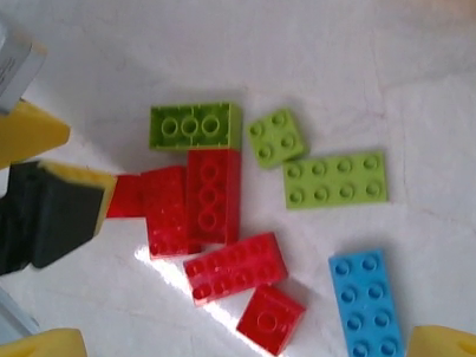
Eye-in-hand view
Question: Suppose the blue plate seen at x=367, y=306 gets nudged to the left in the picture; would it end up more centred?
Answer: Yes

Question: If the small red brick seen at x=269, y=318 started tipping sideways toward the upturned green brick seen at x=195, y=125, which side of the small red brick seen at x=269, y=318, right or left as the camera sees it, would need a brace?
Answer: Left

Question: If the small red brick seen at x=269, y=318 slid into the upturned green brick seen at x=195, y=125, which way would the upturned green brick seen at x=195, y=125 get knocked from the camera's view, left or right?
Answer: Left

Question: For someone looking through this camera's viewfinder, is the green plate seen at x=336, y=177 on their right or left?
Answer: Right

